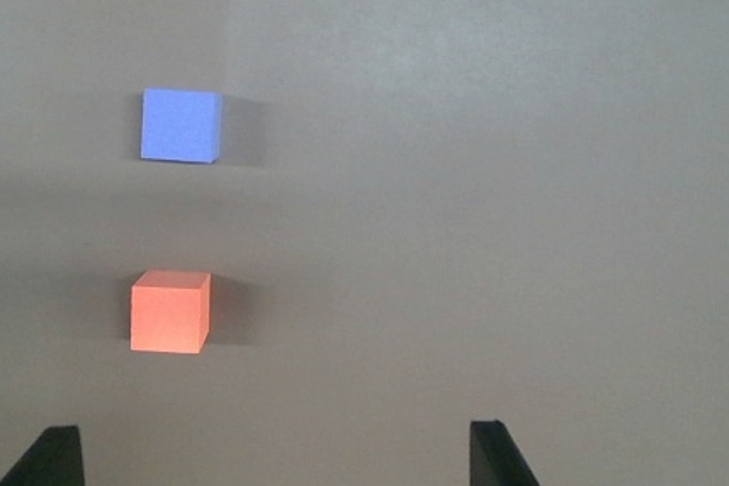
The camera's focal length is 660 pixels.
To reach the blue block at (182, 119) from the image centre, should the gripper move away from or towards the image's left edge? Format: JSON
=> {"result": "towards"}
If someone wants the gripper to touch the blue block at (182, 119), which way, right or left, should they move it in the camera's view? Format: JSON
=> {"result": "left"}
